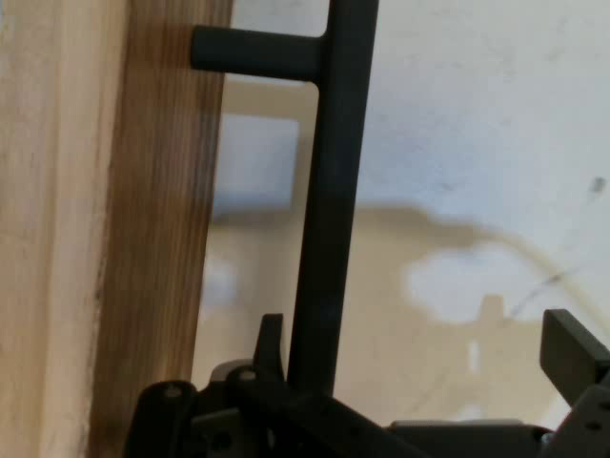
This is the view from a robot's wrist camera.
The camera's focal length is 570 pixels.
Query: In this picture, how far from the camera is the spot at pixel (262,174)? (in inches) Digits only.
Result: 9.7
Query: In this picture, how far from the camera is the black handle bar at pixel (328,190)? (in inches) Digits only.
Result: 6.2
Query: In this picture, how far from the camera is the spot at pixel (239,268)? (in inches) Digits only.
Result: 9.8
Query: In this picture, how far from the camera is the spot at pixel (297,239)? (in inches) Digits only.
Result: 9.7
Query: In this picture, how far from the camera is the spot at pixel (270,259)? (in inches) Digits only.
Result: 9.8
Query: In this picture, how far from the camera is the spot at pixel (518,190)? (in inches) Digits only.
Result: 9.5
